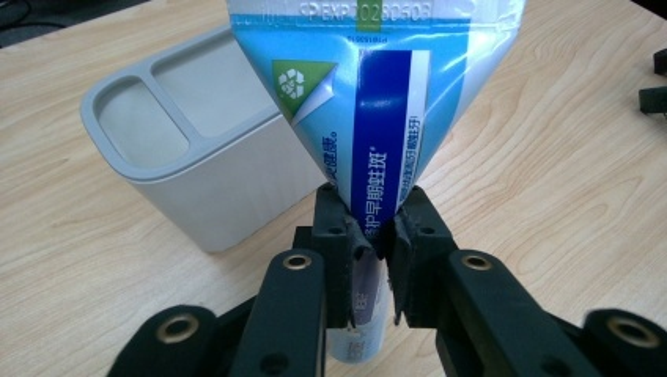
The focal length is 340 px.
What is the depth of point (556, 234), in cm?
26.4
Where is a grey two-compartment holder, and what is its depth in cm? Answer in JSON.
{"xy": [195, 145], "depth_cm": 15.8}
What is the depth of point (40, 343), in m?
0.218
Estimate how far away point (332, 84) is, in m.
0.076
